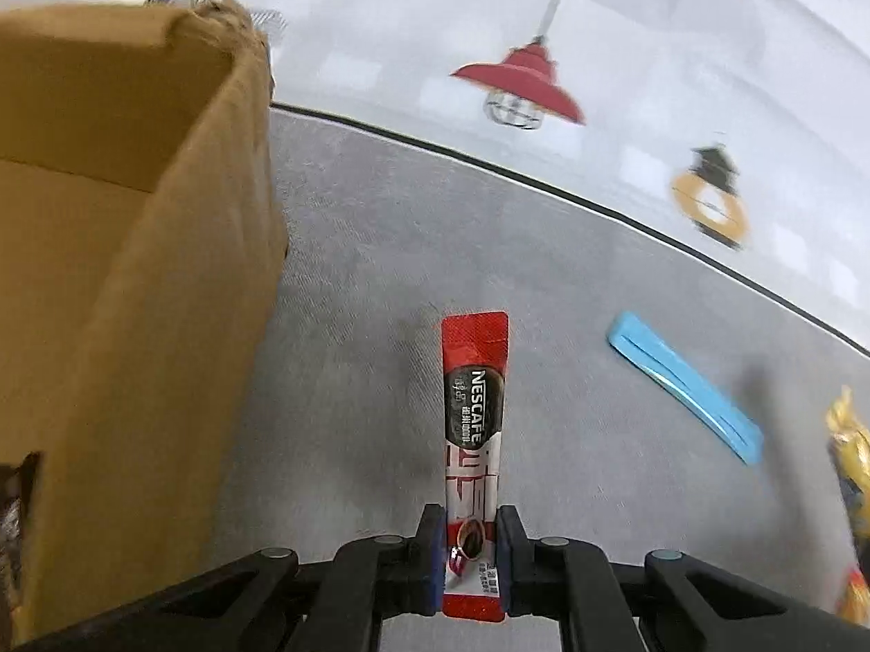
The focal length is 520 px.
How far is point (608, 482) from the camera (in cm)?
22.6
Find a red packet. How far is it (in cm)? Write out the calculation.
Pixel: (473, 341)
Endpoints: (474, 314), (474, 619)
Size in the image = 619 - 314 = 305 px
Physical size ≈ 9.4 cm
Depth = focal length · physical size / size in the image = 520 · 9.4 / 305 = 16.0 cm
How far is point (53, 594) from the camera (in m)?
0.066
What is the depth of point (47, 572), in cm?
6.5
